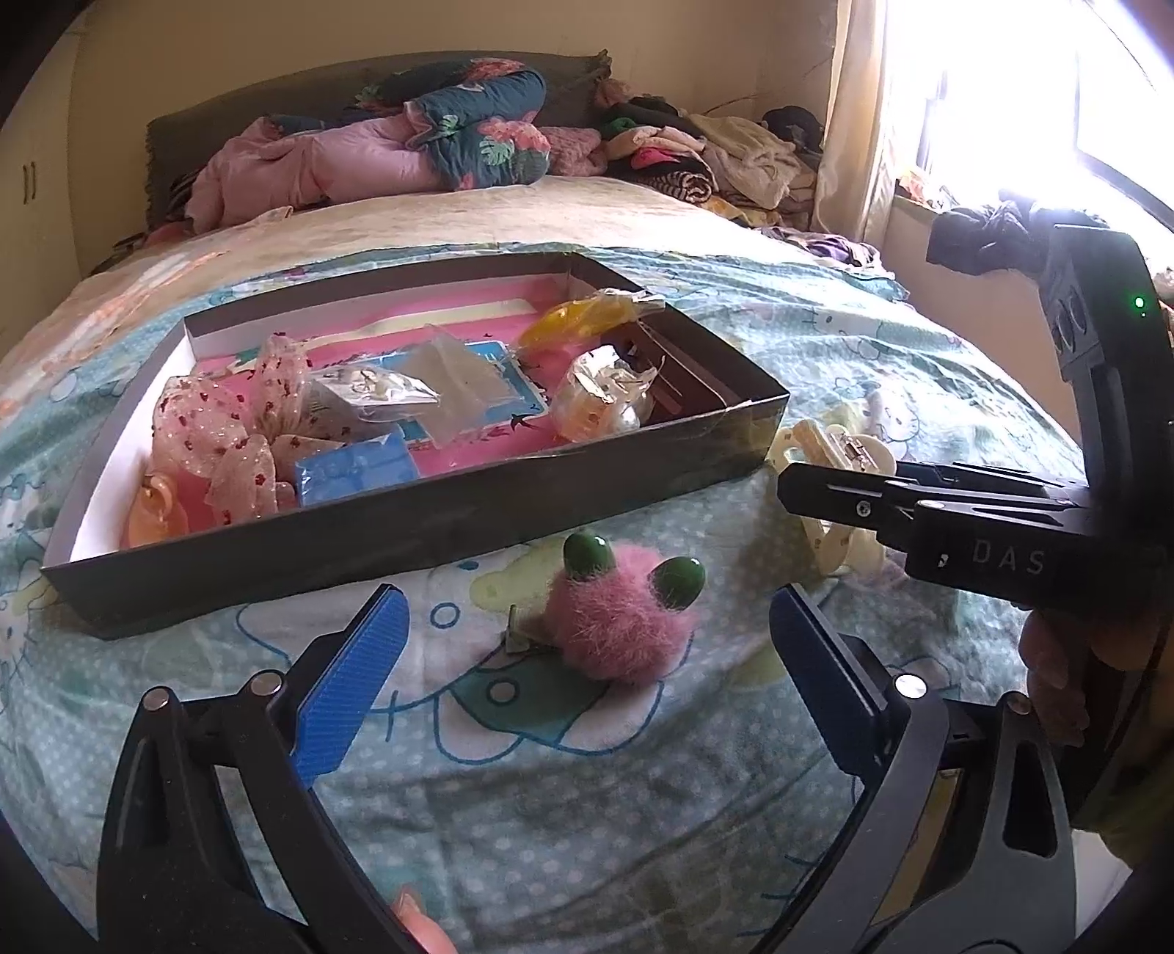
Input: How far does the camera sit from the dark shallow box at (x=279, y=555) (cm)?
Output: about 10.4 cm
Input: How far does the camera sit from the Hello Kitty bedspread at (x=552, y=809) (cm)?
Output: about 8.5 cm
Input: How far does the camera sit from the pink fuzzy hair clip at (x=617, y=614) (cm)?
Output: about 10.1 cm
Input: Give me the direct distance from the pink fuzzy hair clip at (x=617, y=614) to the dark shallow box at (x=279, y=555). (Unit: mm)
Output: about 93 mm
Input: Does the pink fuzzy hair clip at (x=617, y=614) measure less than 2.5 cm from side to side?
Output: nope
